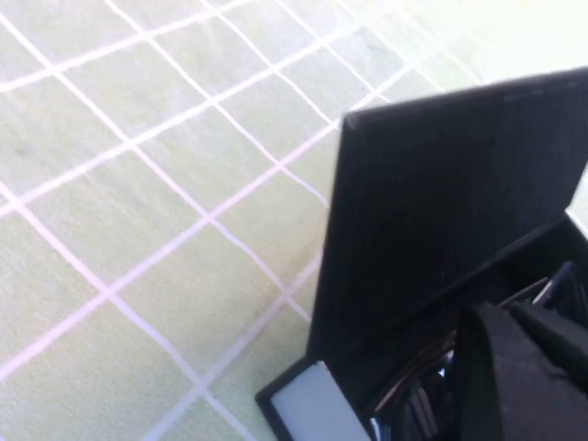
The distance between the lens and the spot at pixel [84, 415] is 144 millimetres.
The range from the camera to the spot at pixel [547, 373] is 82 millimetres.
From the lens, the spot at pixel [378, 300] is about 149 millimetres away.
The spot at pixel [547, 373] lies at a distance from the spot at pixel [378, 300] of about 68 millimetres.
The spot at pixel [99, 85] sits 209 millimetres from the camera.
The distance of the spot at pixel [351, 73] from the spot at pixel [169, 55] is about 101 millimetres.
